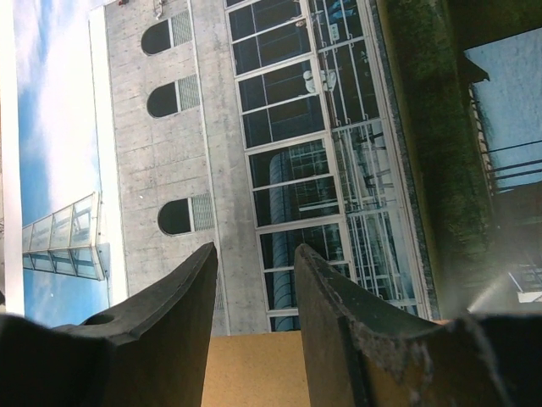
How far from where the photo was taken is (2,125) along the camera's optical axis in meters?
0.228

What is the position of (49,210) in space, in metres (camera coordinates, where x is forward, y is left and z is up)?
(0.204, 0.127, -0.004)

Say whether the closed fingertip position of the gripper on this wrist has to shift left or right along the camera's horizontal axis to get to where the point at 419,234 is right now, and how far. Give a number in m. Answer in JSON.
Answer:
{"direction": "right", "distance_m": 0.063}

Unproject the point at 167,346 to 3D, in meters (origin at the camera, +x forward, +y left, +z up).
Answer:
(0.070, 0.020, -0.028)

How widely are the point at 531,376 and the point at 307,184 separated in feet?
0.417

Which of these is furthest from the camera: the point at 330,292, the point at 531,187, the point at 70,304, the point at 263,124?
the point at 70,304

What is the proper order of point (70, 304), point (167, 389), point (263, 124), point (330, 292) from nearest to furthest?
1. point (167, 389)
2. point (330, 292)
3. point (263, 124)
4. point (70, 304)

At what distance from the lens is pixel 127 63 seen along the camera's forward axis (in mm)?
196

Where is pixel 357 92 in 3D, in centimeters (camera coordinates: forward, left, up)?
(15.3, -3.6, 4.6)

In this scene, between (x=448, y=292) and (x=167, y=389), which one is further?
(x=448, y=292)

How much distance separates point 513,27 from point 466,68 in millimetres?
21

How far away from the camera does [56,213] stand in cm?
20.2

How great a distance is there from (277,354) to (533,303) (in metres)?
0.096

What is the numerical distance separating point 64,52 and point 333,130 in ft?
0.561

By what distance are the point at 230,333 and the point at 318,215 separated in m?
0.065

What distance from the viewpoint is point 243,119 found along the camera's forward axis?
169mm

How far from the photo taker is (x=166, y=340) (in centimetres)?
6.9

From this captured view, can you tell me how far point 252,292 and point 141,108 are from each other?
111 millimetres

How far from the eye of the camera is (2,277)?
0.709 feet

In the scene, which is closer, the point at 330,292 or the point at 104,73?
the point at 330,292

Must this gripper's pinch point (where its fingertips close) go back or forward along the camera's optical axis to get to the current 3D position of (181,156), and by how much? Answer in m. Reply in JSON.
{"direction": "forward", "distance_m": 0.029}

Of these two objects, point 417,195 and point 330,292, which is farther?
point 417,195

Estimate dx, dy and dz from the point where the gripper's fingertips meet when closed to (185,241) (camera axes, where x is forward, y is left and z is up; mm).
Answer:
(24, 34, 2)

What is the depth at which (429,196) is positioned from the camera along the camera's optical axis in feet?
0.463

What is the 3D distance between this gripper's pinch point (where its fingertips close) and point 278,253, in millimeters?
13

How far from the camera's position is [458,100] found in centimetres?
14.1

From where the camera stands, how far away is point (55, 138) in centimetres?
20.9
